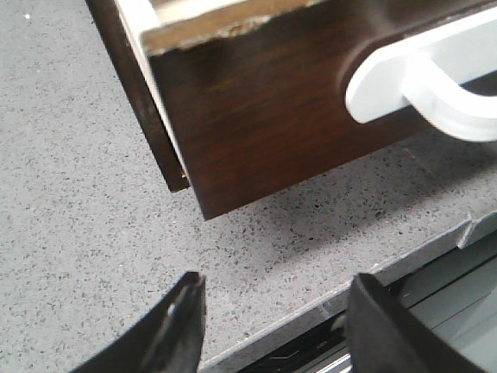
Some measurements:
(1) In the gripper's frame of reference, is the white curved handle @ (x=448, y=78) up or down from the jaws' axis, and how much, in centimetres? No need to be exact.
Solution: up 6 centimetres
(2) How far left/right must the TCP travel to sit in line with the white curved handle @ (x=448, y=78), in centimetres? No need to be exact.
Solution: right 5 centimetres
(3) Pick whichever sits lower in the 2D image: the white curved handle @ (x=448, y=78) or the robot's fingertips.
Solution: the robot's fingertips
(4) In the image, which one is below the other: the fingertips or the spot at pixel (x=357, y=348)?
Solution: the spot at pixel (x=357, y=348)
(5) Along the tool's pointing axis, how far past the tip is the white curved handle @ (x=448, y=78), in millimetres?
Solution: about 37 millimetres
